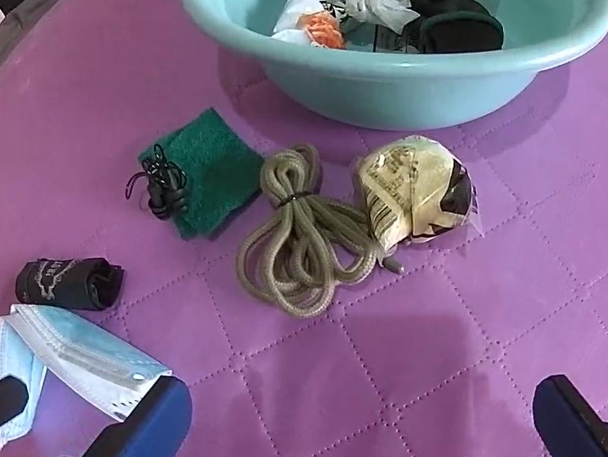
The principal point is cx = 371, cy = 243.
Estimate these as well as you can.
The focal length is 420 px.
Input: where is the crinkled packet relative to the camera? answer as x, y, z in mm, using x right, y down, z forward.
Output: 24, -32, 194
